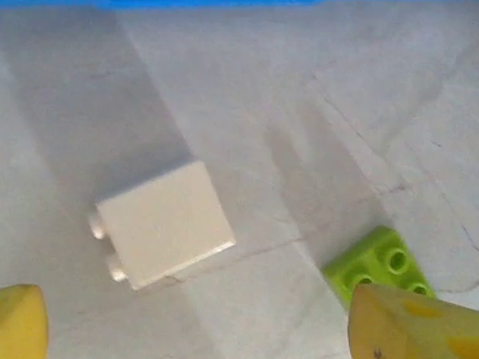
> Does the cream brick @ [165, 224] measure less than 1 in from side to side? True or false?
False.
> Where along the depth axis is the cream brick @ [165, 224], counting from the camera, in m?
0.167
